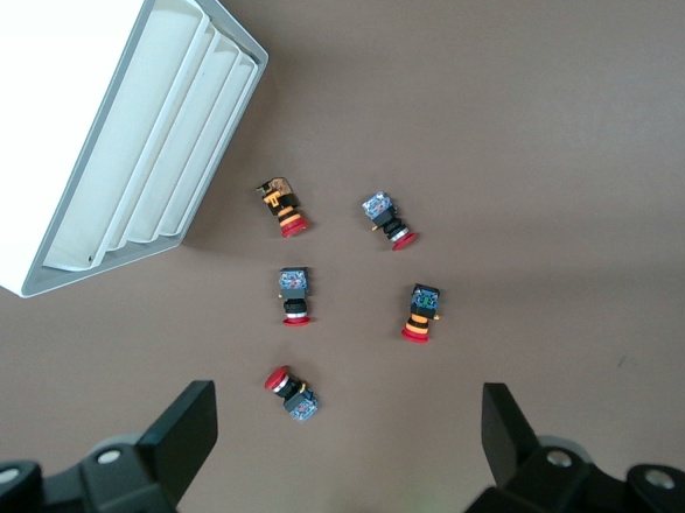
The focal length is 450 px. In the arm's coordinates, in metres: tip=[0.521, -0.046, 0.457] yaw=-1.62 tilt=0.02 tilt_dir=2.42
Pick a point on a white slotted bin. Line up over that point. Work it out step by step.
White slotted bin: at (184, 64)
Spot straight below the gripper: (374, 248)
Gap right in the image ≈ -0.161 m
Gap up in the image ≈ 0.193 m
Image right, in the arm's axes = (cos(yaw), sin(yaw)) = (cos(-1.62), sin(-1.62)) = (-0.049, -0.999)
Image up, in the arm's axes = (-sin(yaw), cos(yaw)) = (0.999, -0.049)
Move = gap right * image right + gap up * image up = -0.161 * (-0.049, -0.999) + 0.193 * (0.999, -0.049) = (0.201, 0.151) m
New position = tip + move = (0.521, -0.046) + (0.201, 0.151) = (0.722, 0.105) m
Length of the move = sqrt(0.201^2 + 0.151^2) = 0.251 m
Lined up already (within 0.02 m)? 0.251 >= 0.02, so no
